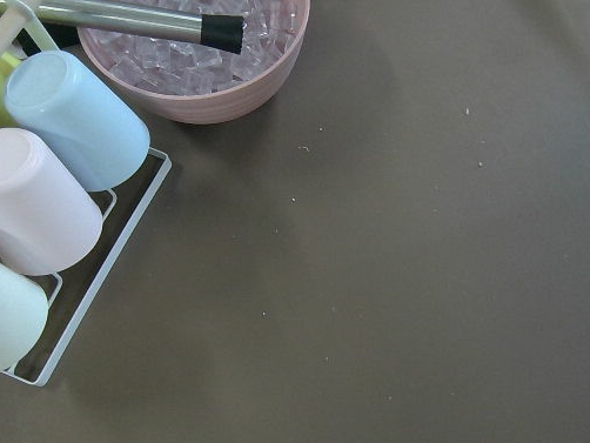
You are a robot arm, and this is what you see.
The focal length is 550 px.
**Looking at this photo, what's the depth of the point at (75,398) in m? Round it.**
0.45 meters

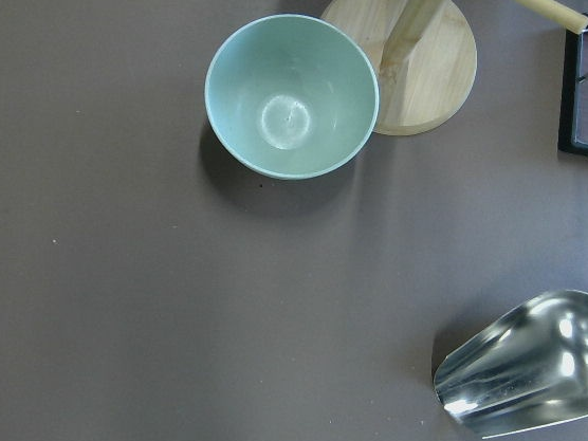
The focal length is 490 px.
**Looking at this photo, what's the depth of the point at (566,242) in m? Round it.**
0.44 meters

